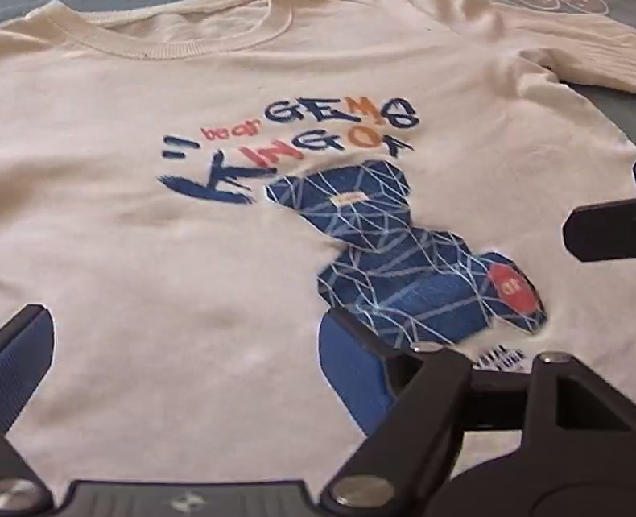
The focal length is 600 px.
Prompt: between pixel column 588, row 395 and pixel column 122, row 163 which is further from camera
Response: Pixel column 122, row 163.

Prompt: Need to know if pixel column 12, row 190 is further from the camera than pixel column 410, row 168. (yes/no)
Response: No.

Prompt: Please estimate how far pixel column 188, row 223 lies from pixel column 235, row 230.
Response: 0.8 inches.

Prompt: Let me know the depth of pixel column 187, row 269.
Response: 8.9 inches.

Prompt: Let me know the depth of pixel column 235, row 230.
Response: 9.6 inches.

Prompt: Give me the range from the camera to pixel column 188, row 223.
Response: 9.5 inches.

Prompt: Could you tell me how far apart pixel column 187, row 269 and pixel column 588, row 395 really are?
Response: 6.5 inches.

